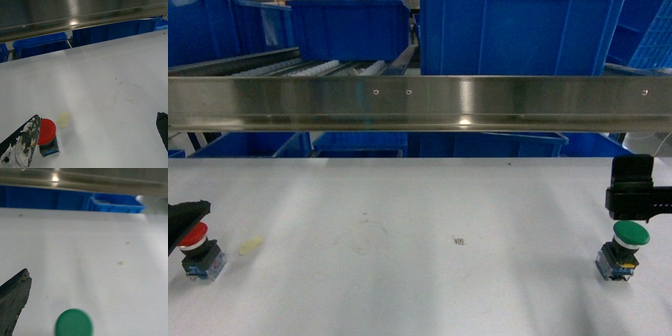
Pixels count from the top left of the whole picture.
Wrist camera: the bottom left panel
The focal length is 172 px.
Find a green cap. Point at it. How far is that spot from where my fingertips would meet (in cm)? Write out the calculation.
Where the fingertips would meet: at (101, 274), depth ≈ 10.1 cm
Green cap: at (73, 324), depth ≈ 16.2 cm
Forward = object depth − fingertip depth = 16.2 − 10.1 = 6.1 cm
Right of the fingertips ≈ -2.0 cm
Down from the fingertips ≈ 6.1 cm
Straight-line distance = √(forward² + right² + down²) = √(6.1² + (-2.0)² + 6.1²) = 8.9 cm
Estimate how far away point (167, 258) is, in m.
0.366
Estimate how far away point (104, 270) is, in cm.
30.8
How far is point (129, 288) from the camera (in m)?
0.292
